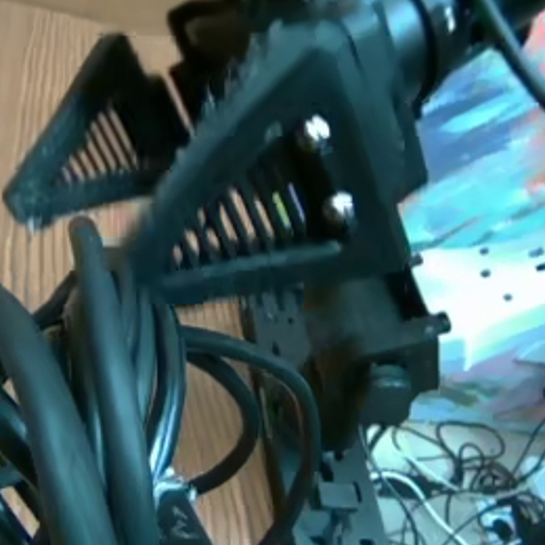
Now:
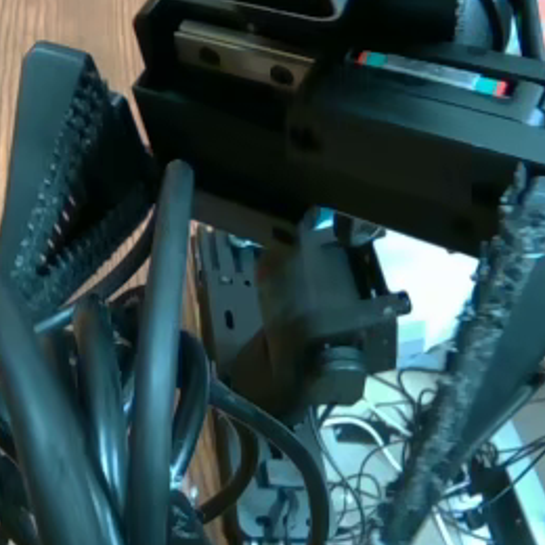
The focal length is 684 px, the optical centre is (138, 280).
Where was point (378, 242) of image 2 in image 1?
[416, 269]
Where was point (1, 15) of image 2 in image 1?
[52, 84]
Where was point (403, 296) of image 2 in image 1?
[443, 316]
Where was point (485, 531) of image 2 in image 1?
out of view
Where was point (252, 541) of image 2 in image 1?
out of view
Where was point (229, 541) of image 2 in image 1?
out of view
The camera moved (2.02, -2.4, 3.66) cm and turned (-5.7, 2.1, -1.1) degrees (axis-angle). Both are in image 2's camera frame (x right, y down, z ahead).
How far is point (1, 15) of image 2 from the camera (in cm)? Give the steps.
In image 1: (52, 84)
Lens distortion: small
Corrected for the turn = (52, 84) rotated by (5.7, -2.1, 1.1) degrees = (28, 5)
Shift in x = 28 - 1 = 27 px
Pixels from centre = 28 - 138 = -110 px
Depth = (focal length * move right - pixels from centre * move ahead) / shift = (684 * 2.02 - (-110) * 3.66) / 27 = (1381.68 - (-402.6)) / 27 = 1784.28 / 27 = 66.1 cm
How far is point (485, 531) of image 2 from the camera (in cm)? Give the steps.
In image 1: out of view, so can't triangulate
Depth by eye ~ 144.5 cm
